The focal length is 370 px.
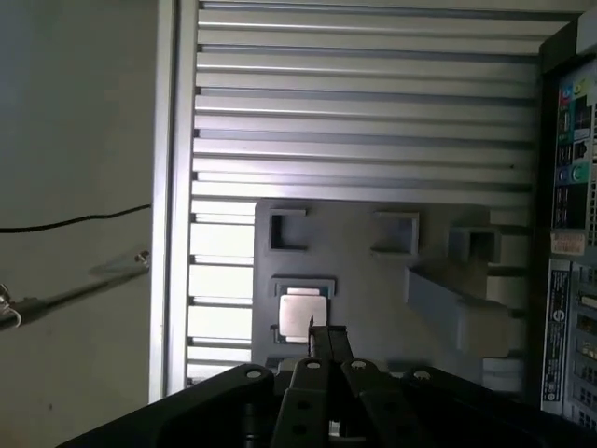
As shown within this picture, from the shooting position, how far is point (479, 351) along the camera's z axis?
0.671ft

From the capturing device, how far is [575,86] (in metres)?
0.299

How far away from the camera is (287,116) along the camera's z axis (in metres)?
0.345

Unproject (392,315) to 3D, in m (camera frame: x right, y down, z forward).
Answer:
(0.087, 0.081, 0.344)

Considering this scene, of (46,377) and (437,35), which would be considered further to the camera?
(46,377)

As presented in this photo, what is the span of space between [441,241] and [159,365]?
29.3cm

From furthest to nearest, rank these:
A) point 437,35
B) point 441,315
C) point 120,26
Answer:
point 120,26 → point 437,35 → point 441,315

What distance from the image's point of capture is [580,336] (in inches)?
12.28

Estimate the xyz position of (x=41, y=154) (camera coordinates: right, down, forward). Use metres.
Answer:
(-0.844, -0.242, 1.193)

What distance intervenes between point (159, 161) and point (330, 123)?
0.164 metres

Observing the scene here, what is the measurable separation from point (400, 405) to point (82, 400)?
146.8 cm

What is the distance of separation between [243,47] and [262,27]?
0.025 metres

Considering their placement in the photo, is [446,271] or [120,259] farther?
[120,259]

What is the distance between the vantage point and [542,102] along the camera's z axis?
321 millimetres

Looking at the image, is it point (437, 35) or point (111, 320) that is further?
point (111, 320)

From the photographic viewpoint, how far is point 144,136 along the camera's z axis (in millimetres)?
1192

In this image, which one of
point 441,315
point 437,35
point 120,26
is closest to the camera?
point 441,315

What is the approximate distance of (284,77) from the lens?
13.52 inches

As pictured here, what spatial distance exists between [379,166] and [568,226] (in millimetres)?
165

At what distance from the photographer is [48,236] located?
1.196 meters

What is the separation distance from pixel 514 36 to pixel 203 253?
0.353m

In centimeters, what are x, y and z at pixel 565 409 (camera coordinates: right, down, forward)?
(23.7, 16.1, 32.5)

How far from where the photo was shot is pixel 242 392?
101mm
